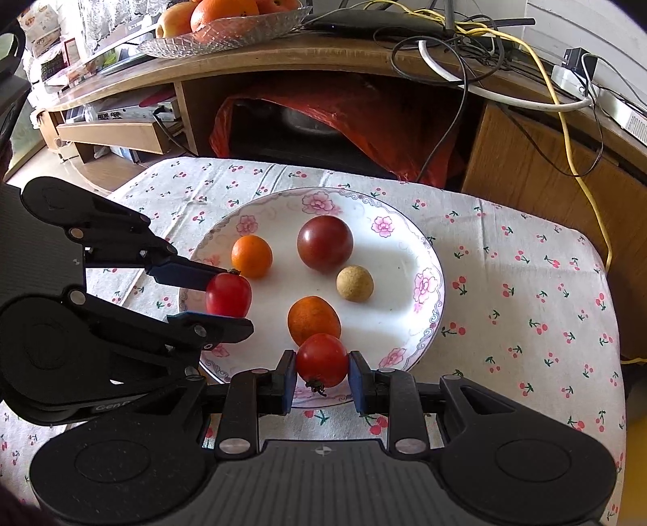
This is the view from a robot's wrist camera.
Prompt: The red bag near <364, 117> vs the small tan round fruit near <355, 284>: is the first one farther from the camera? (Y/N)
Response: Y.

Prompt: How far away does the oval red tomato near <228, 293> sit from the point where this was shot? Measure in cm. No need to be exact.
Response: Around 17cm.

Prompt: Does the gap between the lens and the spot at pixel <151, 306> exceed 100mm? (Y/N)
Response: Y.

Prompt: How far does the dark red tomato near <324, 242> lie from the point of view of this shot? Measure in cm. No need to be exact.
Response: The dark red tomato near <324, 242> sits about 21cm away.

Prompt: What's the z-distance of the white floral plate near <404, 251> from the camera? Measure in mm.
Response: Roughly 225mm.

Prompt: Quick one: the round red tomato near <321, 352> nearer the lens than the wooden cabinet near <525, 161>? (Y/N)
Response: Y.

